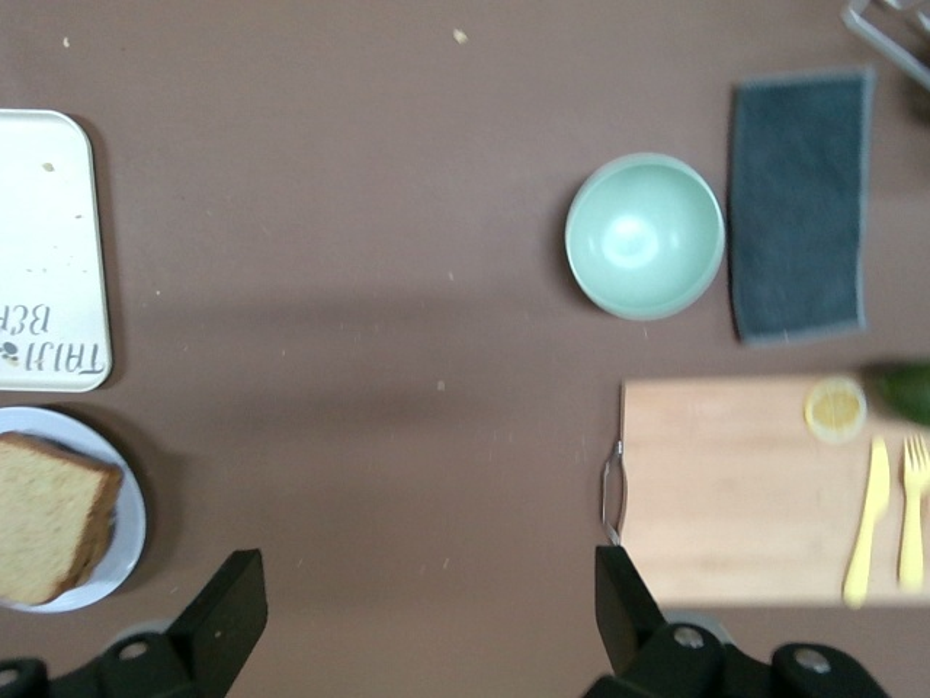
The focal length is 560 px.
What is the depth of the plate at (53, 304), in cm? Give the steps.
Physical span ~ 26.9 cm
Opposite edges: (55, 112), (55, 390)
Apparent span = 390 - 112 = 278 px
Depth = focal length * physical span / apparent span = 560 * 26.9 / 278 = 54.2 cm
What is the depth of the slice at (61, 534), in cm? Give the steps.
Physical span ~ 13.6 cm
Opposite edges: (61, 448), (61, 594)
Apparent span = 594 - 448 = 146 px
Depth = focal length * physical span / apparent span = 560 * 13.6 / 146 = 52.2 cm
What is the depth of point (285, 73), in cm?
50.9
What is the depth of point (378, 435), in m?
0.571
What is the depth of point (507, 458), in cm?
57.2
